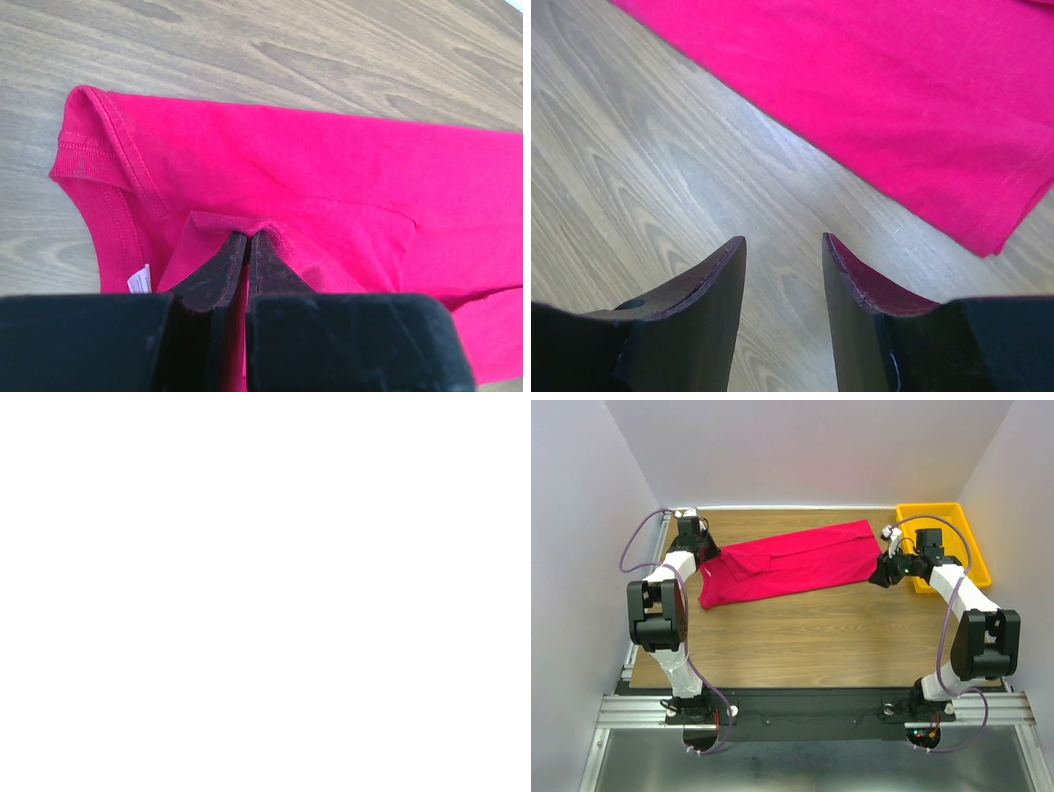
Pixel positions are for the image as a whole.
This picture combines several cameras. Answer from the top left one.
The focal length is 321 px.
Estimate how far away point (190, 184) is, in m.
0.201
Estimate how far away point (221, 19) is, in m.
0.218
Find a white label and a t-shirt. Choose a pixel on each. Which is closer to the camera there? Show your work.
White label: pixel (140, 280), depth ≈ 19.4 cm
T-shirt: pixel (326, 163), depth ≈ 24.5 cm
Depths: 19.4 < 24.5
Closer: white label
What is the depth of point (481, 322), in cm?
32.1
